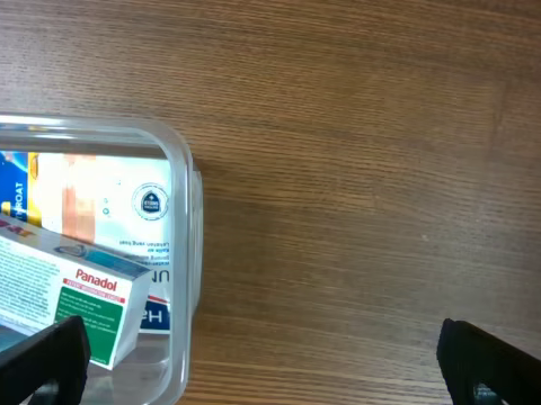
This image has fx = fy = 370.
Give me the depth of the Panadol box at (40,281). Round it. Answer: 7 in
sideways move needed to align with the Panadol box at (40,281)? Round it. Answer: 5 in to the left
